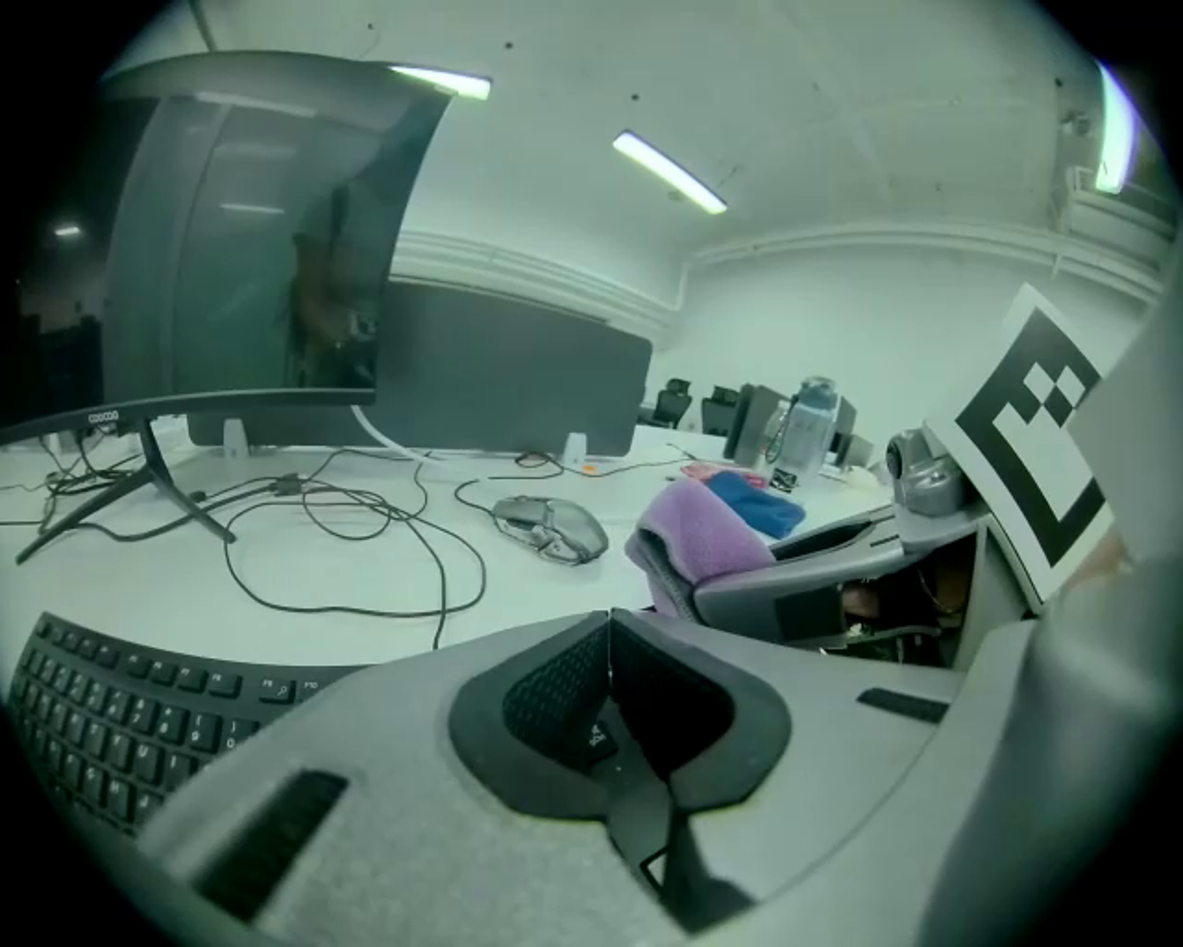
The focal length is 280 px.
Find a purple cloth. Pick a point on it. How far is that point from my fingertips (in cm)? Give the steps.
Where the fingertips would meet: at (622, 601), depth ≈ 11.0 cm
Purple cloth: at (688, 533), depth ≈ 13.6 cm
Forward = object depth − fingertip depth = 13.6 − 11.0 = 2.6 cm
Right of the fingertips ≈ 3.5 cm
Down from the fingertips ≈ -2.3 cm
Distance = √(forward² + right² + down²) = √(2.6² + 3.5² + (-2.3)²) = 4.9 cm
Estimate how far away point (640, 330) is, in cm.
354.4
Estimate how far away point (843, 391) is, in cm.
202.6
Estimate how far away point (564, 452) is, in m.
0.50
